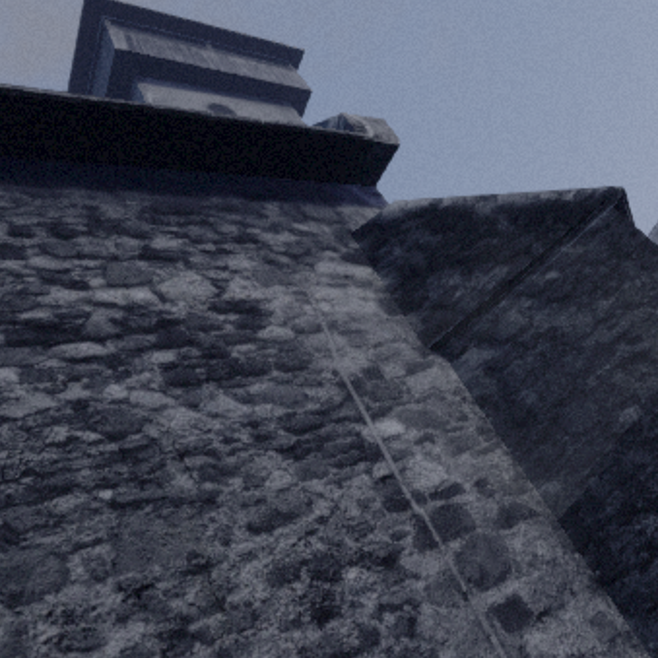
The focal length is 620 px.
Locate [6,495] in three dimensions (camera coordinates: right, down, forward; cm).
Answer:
(-124, 62, 282)

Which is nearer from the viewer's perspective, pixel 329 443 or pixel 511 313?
pixel 329 443

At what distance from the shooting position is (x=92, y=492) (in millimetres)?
2929

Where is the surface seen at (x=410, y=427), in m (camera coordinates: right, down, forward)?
(0.50, 0.56, 3.74)

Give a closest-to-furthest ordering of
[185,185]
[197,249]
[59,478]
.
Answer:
[59,478] < [197,249] < [185,185]

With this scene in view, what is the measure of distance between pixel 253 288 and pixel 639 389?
2.48 metres

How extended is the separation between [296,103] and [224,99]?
1722mm

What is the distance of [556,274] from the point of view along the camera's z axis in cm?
399

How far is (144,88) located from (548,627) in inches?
417

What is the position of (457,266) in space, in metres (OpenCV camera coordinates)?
(0.94, -0.46, 4.40)

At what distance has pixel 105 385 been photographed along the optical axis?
333cm

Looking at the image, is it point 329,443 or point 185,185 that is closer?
point 329,443

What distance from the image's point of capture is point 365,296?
4550mm

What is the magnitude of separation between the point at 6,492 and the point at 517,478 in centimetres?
254

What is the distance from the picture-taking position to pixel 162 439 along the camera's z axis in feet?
10.5

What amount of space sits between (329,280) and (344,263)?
30 cm

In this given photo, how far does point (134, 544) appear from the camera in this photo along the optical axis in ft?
9.27

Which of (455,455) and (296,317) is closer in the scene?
(455,455)

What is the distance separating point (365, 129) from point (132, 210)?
7.09 ft

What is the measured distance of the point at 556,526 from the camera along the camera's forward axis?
3542 millimetres

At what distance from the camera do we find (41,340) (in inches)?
134

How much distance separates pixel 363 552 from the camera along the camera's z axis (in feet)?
10.1

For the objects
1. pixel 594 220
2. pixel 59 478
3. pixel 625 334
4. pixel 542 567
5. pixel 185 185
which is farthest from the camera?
pixel 185 185
